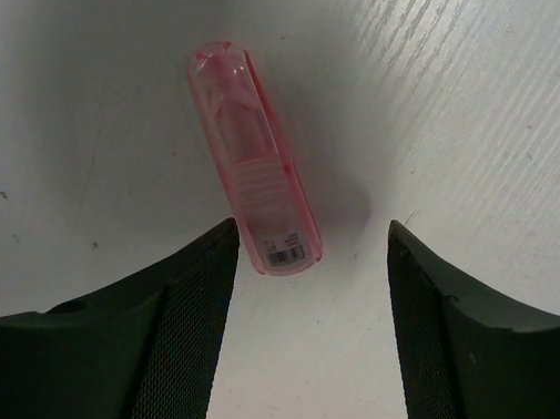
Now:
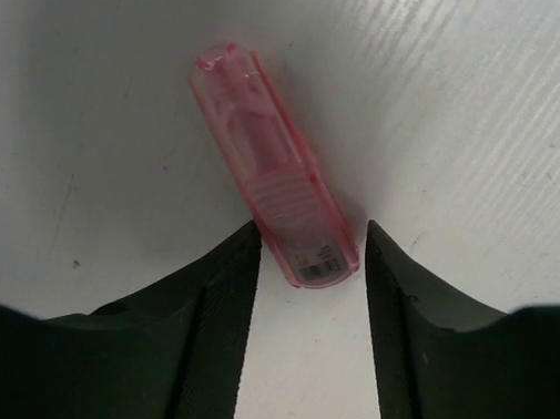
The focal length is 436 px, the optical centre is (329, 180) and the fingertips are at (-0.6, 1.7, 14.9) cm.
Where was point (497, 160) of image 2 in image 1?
[479, 141]
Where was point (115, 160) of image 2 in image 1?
[130, 147]
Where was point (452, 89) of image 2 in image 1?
[432, 74]
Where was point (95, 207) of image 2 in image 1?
[112, 192]
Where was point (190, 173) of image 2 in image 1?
[196, 158]
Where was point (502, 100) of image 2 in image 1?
[479, 84]
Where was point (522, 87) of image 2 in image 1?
[497, 71]
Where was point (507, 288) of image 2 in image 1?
[498, 268]
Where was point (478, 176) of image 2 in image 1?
[462, 157]
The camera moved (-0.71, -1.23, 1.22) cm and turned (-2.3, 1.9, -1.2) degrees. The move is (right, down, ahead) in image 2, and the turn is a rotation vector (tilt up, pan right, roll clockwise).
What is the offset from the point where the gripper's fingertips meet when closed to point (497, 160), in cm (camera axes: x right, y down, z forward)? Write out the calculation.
Same point in image 1: (479, 141)
Lens distortion: small
Corrected for the turn = (479, 141) rotated by (2.3, -1.9, 1.2) degrees = (465, 127)
Disparity in y = 127 - 160 = -33 px
Pixels from centre = 127 - 180 = -53 px
Depth = (focal length * move down - pixels from centre * move ahead) / disparity = (436 * (-1.23) - (-53) * 1.22) / (-33) = (-536.28 - (-64.66)) / (-33) = -471.62 / (-33) = 14.3 cm
Right of the camera = (x - centre x) * depth / focal length = (497 - 329) * 14.3 / 436 = 5.5 cm
Down from the camera = (y - centre y) * depth / focal length = (160 - 180) * 14.3 / 436 = -0.7 cm
Offset = (right, down, depth) - fingertips = (5.5, -0.7, 14.3) - (-0.6, 1.7, 14.9) = (6.1, -2.4, -0.6) cm
Is that point where the fingertips would close? no
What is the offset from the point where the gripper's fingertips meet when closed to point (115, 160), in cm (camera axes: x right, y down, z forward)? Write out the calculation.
Same point in image 1: (130, 147)
Lens distortion: small
Corrected for the turn = (130, 147) rotated by (2.3, -1.9, 1.2) degrees = (112, 124)
Disparity in y = 124 - 160 = -36 px
Pixels from centre = 124 - 180 = -56 px
Depth = (focal length * move down - pixels from centre * move ahead) / disparity = (436 * (-1.23) - (-56) * 1.22) / (-36) = (-536.28 - (-68.32)) / (-36) = -467.96 / (-36) = 13.0 cm
Right of the camera = (x - centre x) * depth / focal length = (115 - 329) * 13.0 / 436 = -6.4 cm
Down from the camera = (y - centre y) * depth / focal length = (160 - 180) * 13.0 / 436 = -0.6 cm
Offset = (right, down, depth) - fingertips = (-6.4, -0.6, 13.0) - (-0.6, 1.7, 14.9) = (-5.8, -2.3, -1.9) cm
Is that point where the fingertips would close? no
